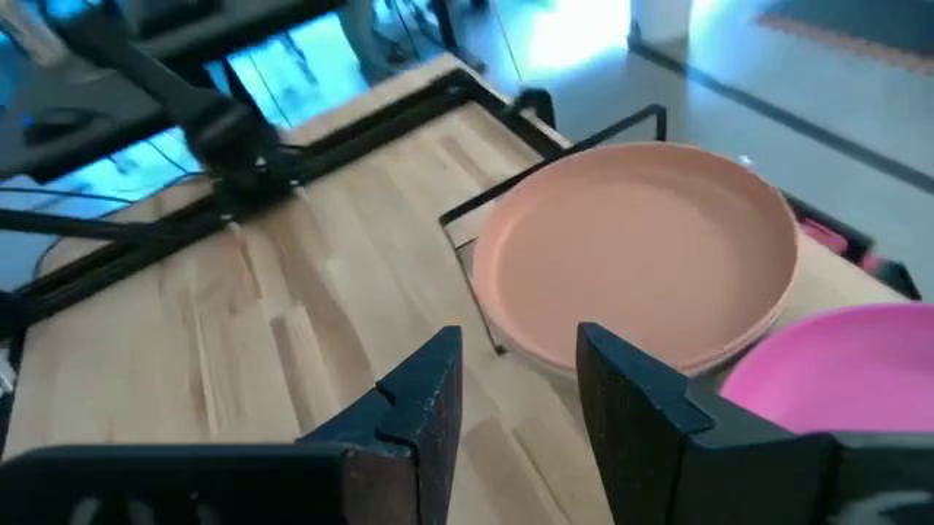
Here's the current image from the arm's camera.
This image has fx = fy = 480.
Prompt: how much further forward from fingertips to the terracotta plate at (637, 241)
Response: about 21.7 cm

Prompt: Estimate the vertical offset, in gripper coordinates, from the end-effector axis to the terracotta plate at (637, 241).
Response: down 4.5 cm

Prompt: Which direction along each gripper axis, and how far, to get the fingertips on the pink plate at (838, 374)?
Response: right 16.1 cm, then down 7.2 cm, then forward 9.4 cm

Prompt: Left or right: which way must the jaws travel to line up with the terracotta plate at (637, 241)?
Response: right

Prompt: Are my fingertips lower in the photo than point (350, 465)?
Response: no

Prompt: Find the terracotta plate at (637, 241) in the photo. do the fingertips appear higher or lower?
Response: lower

